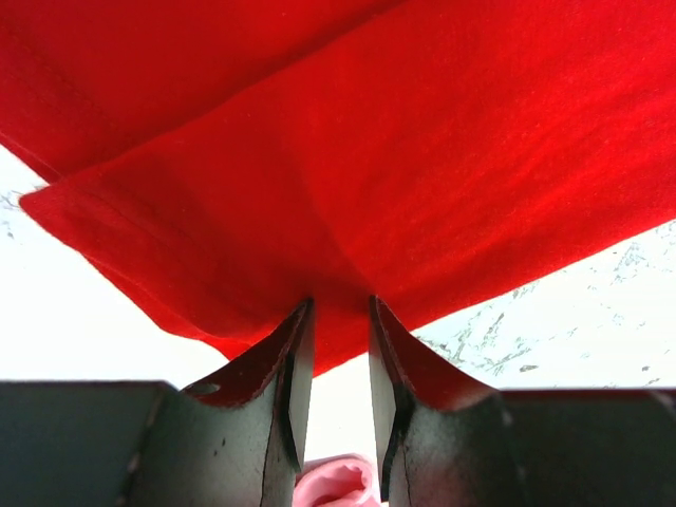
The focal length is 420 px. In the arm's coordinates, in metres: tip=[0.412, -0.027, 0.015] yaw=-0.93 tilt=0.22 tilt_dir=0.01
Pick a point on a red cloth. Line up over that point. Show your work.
Red cloth: at (247, 157)
Going straight down, the gripper lands at: (339, 306)
Gap right in the picture: about -0.023 m
Gap up in the picture: about 0.061 m
Picture right, in the arm's axes = (cos(yaw), sin(yaw)) = (cos(-0.93), sin(-0.93)) = (0.598, -0.802)
Picture up, in the arm's axes = (-sin(yaw), cos(yaw)) = (0.802, 0.598)
Move = gap right * picture right + gap up * picture up = -0.023 * (0.598, -0.802) + 0.061 * (0.802, 0.598) = (0.035, 0.055) m
Target = tip + move = (0.412, -0.027) + (0.035, 0.055) = (0.447, 0.028) m
Length of the move = sqrt(0.035^2 + 0.055^2) = 0.065 m
Lined up to begin with (within 0.02 m)? 0.065 >= 0.02, so no
